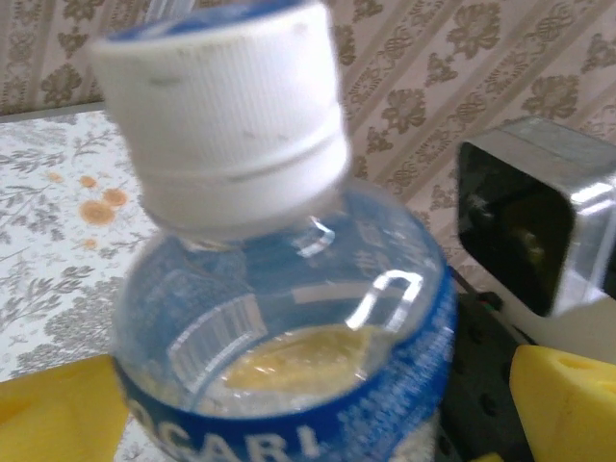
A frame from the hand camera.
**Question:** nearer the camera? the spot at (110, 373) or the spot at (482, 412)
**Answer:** spot at (110, 373)

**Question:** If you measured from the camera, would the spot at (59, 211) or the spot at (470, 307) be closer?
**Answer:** spot at (470, 307)

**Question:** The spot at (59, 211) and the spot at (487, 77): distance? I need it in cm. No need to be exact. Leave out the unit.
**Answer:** 58

